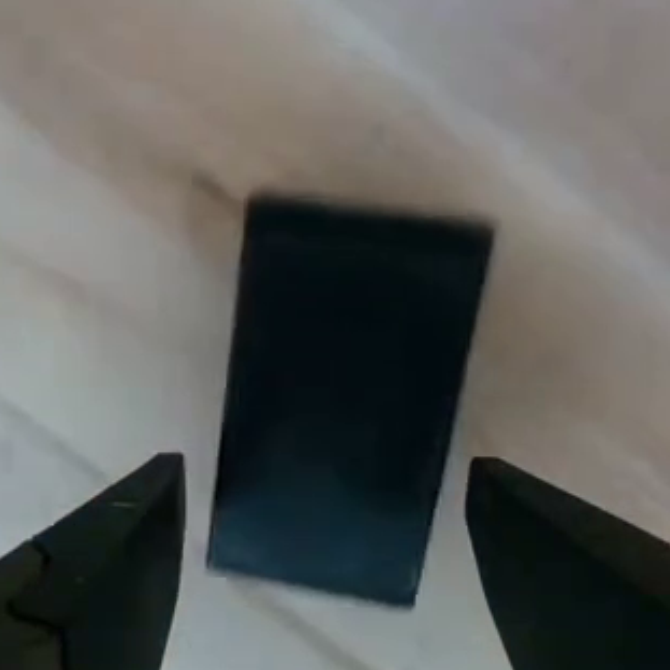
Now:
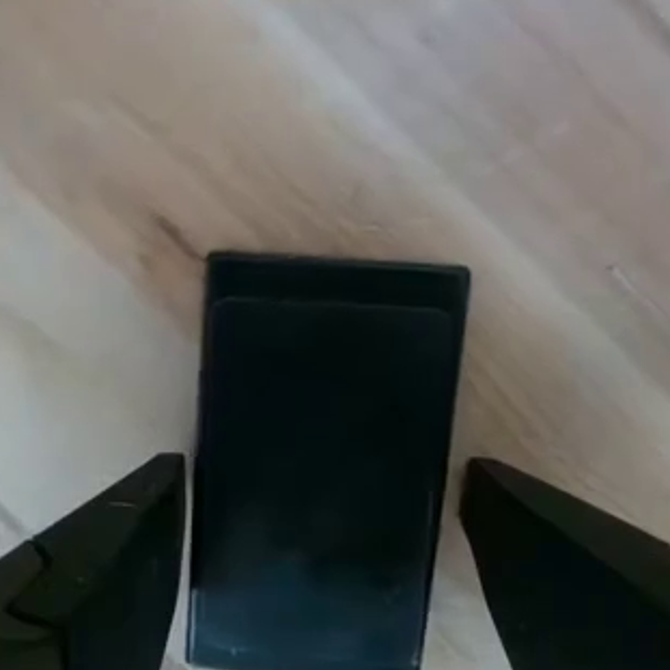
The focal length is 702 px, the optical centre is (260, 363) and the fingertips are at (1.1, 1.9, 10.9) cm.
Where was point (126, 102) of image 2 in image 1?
[157, 71]
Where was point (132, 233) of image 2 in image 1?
[173, 193]
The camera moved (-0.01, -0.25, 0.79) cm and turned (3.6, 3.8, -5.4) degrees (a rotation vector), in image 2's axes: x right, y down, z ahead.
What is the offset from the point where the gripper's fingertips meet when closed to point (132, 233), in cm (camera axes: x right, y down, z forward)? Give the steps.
Match in image 1: (173, 193)
Lens distortion: small
With the camera's turn undone = (173, 193) rotated by (-3.6, -3.8, 5.4) degrees = (141, 228)
Disparity in x = 141 - 132 = 9 px, too small to triangulate
Depth ≈ 10.7 cm
Right of the camera = (x - centre x) * depth / focal length = (132 - 260) * 10.7 / 702 = -2.0 cm
Down from the camera = (y - centre y) * depth / focal length = (233 - 363) * 10.7 / 702 = -2.0 cm
Offset = (right, down, depth) - fingertips = (-2.0, -2.0, 10.7) - (1.1, 1.9, 10.9) = (-3.1, -3.9, -0.2) cm
Would the fingertips close on that exact spot? no
